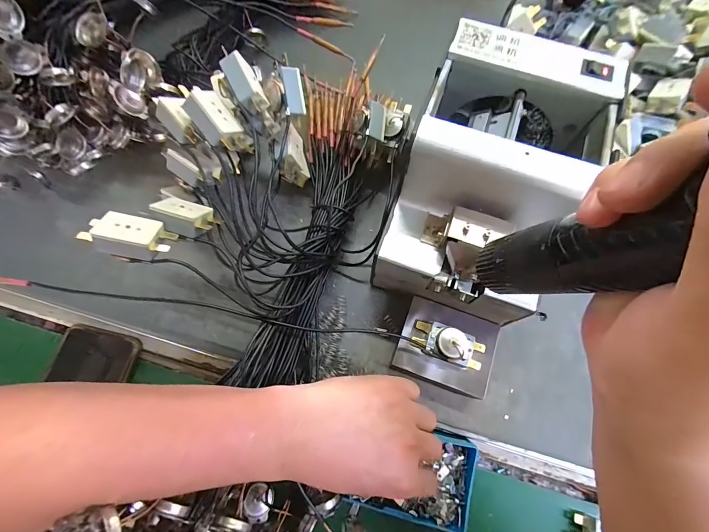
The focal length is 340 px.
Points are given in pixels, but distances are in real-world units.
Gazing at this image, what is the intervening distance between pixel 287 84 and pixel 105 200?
25.7 centimetres

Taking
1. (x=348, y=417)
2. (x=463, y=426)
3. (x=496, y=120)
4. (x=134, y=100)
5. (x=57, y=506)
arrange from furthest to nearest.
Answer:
(x=134, y=100) → (x=463, y=426) → (x=496, y=120) → (x=348, y=417) → (x=57, y=506)

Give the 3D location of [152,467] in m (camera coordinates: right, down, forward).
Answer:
(-0.106, 0.106, 0.177)

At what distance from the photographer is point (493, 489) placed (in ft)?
0.995

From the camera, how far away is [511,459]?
313mm

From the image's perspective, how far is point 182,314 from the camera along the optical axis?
0.326m

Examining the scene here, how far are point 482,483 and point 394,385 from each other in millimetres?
143

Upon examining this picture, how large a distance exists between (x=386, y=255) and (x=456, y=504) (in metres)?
0.220

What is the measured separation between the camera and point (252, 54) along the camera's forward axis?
0.439 metres

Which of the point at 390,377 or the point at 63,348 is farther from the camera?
the point at 63,348

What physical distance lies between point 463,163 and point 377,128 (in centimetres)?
12.1

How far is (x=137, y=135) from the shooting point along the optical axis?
0.361 m

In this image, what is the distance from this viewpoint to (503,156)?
0.694 feet

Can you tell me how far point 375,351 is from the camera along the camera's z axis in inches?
12.44

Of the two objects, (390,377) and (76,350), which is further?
(76,350)

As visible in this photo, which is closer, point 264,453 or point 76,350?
point 264,453

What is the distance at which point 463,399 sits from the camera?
29.6 cm

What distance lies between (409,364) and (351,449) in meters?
0.091

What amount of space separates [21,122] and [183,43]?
0.168 meters

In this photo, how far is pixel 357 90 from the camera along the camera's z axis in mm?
326

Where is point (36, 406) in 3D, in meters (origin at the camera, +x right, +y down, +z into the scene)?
(-0.156, 0.069, 0.166)

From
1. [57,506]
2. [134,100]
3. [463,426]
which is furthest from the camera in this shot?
[134,100]

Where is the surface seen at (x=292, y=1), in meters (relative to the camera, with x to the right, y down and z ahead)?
(-0.076, -0.324, 0.412)
